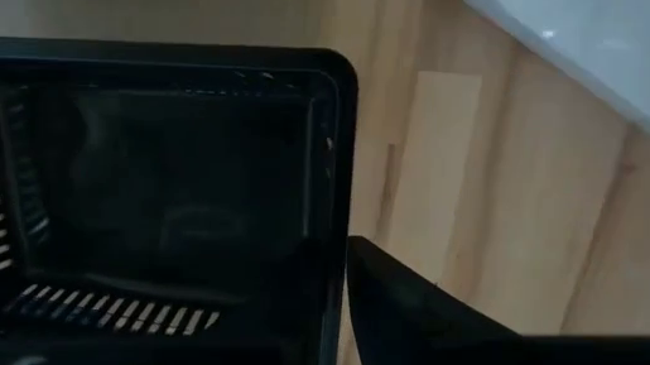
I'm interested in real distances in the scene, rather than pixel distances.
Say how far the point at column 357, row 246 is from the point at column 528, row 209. Roughly 8.8 in
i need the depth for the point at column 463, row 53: Roughly 10.1 in
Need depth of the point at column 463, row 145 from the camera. Roughly 10.7 in
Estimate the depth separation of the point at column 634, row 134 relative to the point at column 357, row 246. Roughly 6.4 in
